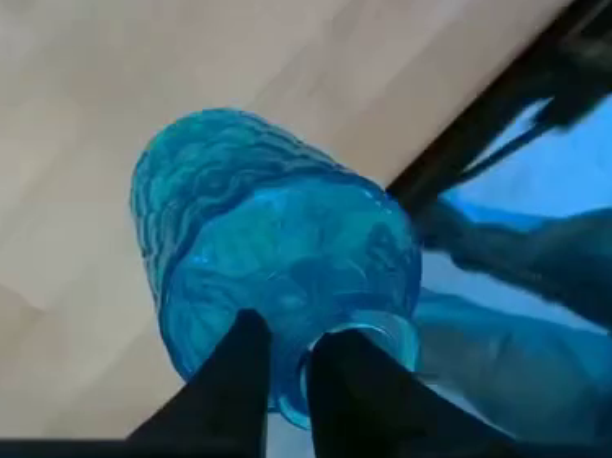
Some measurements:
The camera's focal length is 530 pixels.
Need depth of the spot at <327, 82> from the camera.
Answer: Its depth is about 266 millimeters.
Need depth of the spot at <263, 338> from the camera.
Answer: Its depth is about 90 millimeters.
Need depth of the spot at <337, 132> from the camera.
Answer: Its depth is about 279 millimeters.
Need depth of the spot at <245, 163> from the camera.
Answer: Its depth is about 128 millimeters.
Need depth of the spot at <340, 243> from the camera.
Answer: Its depth is about 113 millimeters.
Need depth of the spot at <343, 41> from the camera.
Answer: Its depth is about 262 millimeters.
